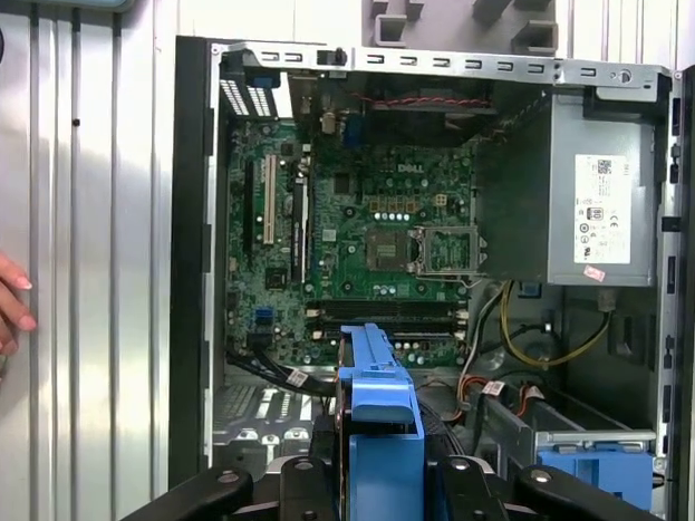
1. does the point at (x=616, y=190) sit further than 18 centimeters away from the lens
yes
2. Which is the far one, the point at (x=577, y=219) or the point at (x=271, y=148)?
the point at (x=271, y=148)
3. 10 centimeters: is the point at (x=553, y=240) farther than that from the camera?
yes
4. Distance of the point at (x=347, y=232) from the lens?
44.9 centimeters
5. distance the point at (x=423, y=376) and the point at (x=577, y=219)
22.5 centimeters
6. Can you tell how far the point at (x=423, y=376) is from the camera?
46.0 centimeters
